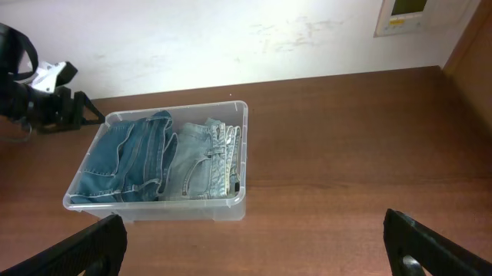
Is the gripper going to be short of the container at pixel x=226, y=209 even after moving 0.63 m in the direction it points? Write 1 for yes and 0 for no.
0
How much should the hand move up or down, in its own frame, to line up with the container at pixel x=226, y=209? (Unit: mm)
272 down
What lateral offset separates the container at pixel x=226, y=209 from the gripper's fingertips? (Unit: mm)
37 to the left
